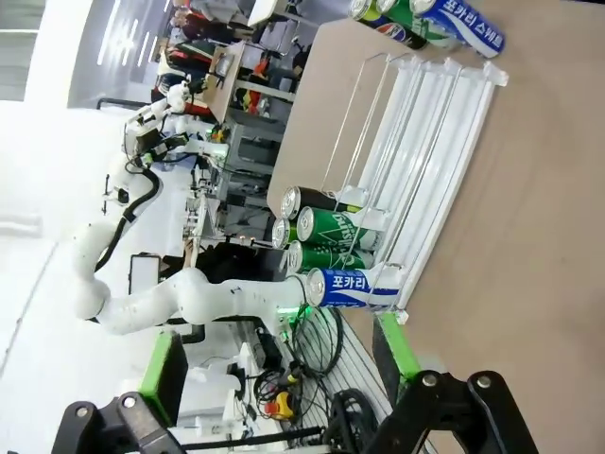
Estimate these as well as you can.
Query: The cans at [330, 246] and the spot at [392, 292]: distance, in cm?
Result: 11.6 cm
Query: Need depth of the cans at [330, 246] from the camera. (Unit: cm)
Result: 51.6 cm
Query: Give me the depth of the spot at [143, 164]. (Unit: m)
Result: 0.790 m
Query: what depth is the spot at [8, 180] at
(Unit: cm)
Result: 303.7 cm
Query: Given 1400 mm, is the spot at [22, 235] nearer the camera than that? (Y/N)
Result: N
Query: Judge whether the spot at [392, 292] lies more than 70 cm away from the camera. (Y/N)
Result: N
